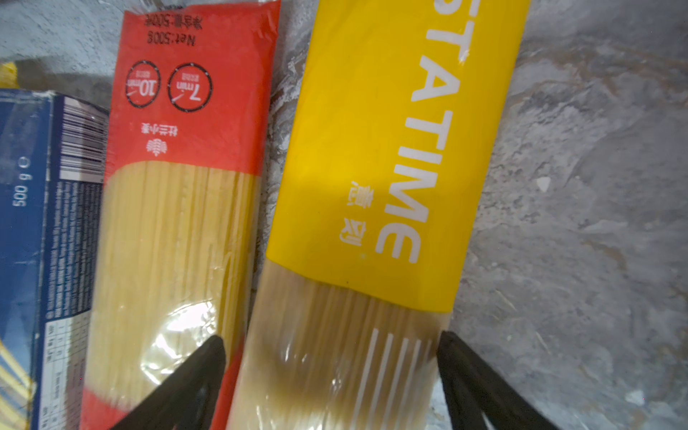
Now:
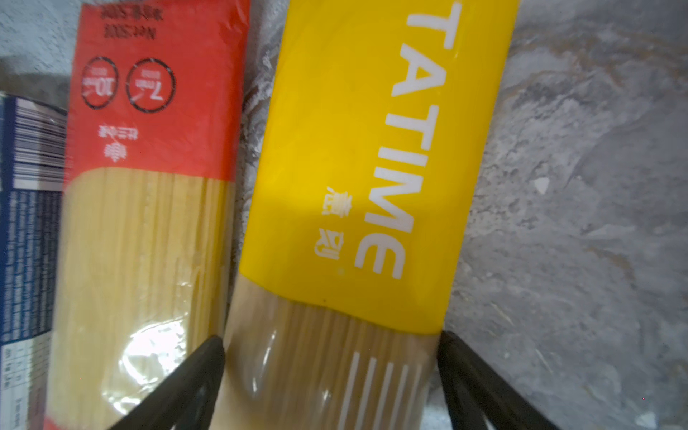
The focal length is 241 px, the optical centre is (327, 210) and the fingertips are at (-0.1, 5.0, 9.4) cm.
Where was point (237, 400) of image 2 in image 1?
[266, 367]
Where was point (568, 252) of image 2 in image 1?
[566, 244]
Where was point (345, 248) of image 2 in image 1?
[367, 236]
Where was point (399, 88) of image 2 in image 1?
[418, 94]
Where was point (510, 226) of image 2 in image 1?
[514, 220]
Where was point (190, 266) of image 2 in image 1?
[222, 252]
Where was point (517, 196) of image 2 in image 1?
[521, 194]
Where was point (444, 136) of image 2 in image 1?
[457, 138]
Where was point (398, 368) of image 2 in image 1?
[412, 343]
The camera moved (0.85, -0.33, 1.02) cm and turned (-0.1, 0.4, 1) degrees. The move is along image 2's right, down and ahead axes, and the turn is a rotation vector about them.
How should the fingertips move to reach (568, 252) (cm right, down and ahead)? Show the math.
Match in image 1: (566, 244)
Lens distortion: small
With the camera's turn undone = (566, 244) rotated by (0.1, -0.4, -1) degrees = (563, 239)
Shift in y = 239 - 252 = -13 px
Pixels from centre = 239 - 210 = 29 px
Depth = (focal length * move down - pixels from centre * move ahead) / shift = (241 * (-0.33) - 29 * 1.02) / (-13) = (-79.53 - 29.58) / (-13) = -109.11 / (-13) = 8.4 cm
Right of the camera = (x - centre x) * depth / focal length = (568 - 327) * 8.4 / 241 = 8.4 cm
Down from the camera = (y - centre y) * depth / focal length = (252 - 210) * 8.4 / 241 = 1.5 cm
From the fingertips = (right, down, depth) - fingertips = (8.4, 1.5, 8.4) - (-0.1, 5.0, 9.4) = (8.5, -3.5, -1.0) cm
Between the fingers? no
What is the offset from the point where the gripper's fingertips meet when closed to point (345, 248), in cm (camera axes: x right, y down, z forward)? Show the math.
Match in image 1: (367, 236)
Lens distortion: small
With the camera's turn undone = (367, 236) rotated by (0.1, -0.4, -1) degrees = (366, 235)
Shift in x = 366 - 345 = 21 px
Pixels from centre = 366 - 327 = 39 px
Depth = (focal length * move right - pixels from centre * move ahead) / shift = (241 * 0.85 - 39 * 1.02) / 21 = (204.85 - 39.78) / 21 = 165.07 / 21 = 7.9 cm
Right of the camera = (x - centre x) * depth / focal length = (345 - 327) * 7.9 / 241 = 0.6 cm
Down from the camera = (y - centre y) * depth / focal length = (248 - 210) * 7.9 / 241 = 1.2 cm
From the fingertips = (right, down, depth) - fingertips = (0.6, 1.2, 7.9) - (-0.1, 5.0, 9.4) = (0.7, -3.8, -1.5) cm
Between the fingers? no
